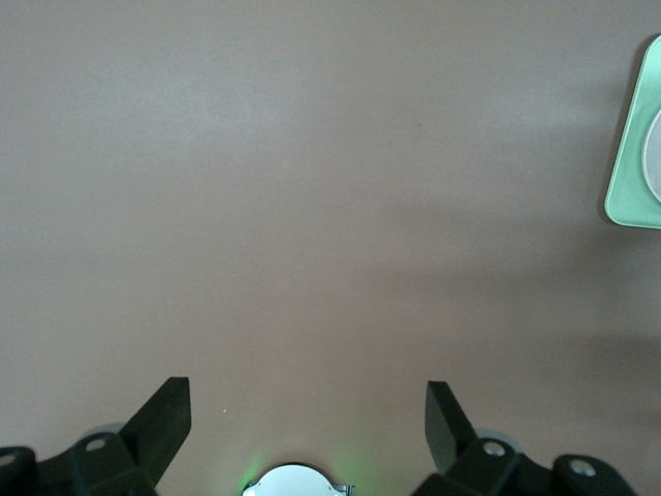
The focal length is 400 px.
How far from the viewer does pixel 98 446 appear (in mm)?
103

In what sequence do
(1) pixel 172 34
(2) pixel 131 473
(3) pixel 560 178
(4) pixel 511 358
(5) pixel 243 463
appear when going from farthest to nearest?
1. (5) pixel 243 463
2. (4) pixel 511 358
3. (3) pixel 560 178
4. (1) pixel 172 34
5. (2) pixel 131 473

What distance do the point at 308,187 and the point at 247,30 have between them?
23.0 centimetres

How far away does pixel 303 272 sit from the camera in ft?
2.05

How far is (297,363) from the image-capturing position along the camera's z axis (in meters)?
0.66

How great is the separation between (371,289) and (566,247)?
0.31m

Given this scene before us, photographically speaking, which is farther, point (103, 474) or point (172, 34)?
point (172, 34)

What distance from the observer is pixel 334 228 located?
61.0cm

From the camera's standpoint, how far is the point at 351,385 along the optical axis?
670 mm

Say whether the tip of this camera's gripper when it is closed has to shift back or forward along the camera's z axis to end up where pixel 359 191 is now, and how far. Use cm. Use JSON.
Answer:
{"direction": "forward", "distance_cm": 43.3}

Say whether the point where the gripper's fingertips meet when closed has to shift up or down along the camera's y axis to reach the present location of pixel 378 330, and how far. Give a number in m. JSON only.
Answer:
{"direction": "down", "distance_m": 0.063}

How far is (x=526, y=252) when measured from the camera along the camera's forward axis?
0.62 meters

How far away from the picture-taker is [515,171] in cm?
58.8

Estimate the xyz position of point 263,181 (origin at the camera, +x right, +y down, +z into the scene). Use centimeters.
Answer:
(-10.4, -10.6, 59.5)

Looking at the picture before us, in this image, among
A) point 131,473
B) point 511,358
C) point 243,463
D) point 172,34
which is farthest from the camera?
point 243,463

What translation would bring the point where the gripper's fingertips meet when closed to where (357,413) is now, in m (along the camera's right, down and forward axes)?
(0.052, 0.213, 0.518)

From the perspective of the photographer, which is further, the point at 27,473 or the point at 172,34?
the point at 172,34

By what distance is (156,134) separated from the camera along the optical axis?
0.58 metres

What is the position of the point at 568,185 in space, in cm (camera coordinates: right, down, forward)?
(35.0, -10.0, 59.2)

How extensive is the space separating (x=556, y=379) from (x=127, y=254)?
0.72 meters

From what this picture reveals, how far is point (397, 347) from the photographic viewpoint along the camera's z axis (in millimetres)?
653

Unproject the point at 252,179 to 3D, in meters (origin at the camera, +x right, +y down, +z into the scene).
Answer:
(-0.121, -0.109, 0.595)

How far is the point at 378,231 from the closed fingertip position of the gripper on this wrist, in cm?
46.3

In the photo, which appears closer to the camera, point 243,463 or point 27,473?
point 27,473

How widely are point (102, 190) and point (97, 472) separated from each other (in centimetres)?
60.6

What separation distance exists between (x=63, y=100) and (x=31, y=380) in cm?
46.6

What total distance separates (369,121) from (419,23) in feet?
0.48
